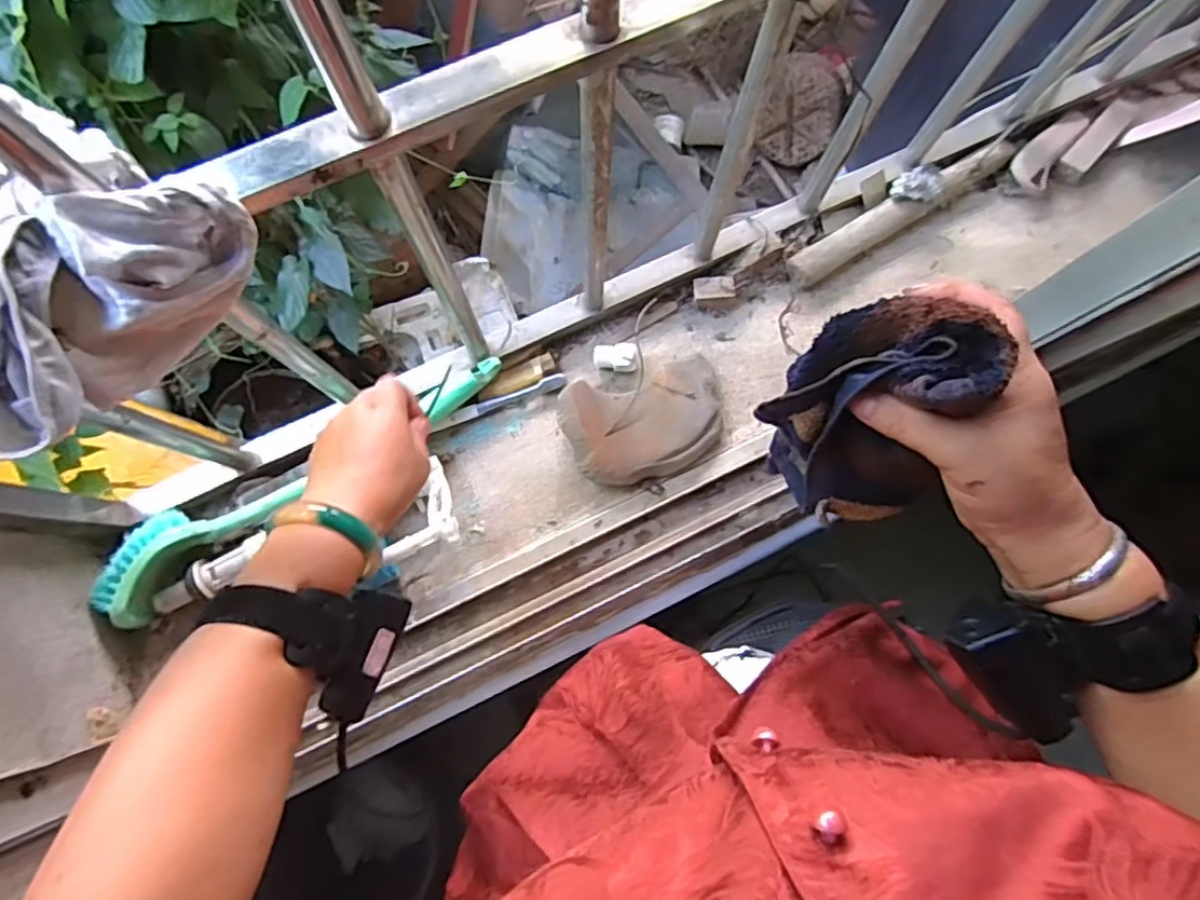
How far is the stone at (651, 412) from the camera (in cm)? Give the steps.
Edges: (557, 421), (724, 421)
Real size parallel to the image plane ~ 15.1 cm
Size in pixels = 724 - 557 = 167 px
Focal length ~ 660 px
Depth = focal length * real size / size in pixels = 660 * 15.1 / 167 = 59.7 cm
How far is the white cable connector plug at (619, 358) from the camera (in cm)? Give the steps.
Edges: (592, 358), (641, 358)
Real size parallel to the image plane ~ 4.7 cm
Size in pixels = 641 - 592 = 49 px
Depth = focal length * real size / size in pixels = 660 * 4.7 / 49 = 63.3 cm
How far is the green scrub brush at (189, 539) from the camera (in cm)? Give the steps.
Edges: (107, 623), (495, 357)
Real size parallel to the image plane ~ 41.9 cm
Size in pixels = sqrt((495 - 107)**2 + (623 - 357)**2) = 470 px
Depth = focal length * real size / size in pixels = 660 * 41.9 / 470 = 58.8 cm
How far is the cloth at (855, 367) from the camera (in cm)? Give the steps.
Edges: (974, 305), (805, 514)
Real size parallel to the image plane ~ 14.1 cm
Size in pixels = sqrt((974 - 805)**2 + (514 - 305)**2) = 269 px
Depth = focal length * real size / size in pixels = 660 * 14.1 / 269 = 34.6 cm
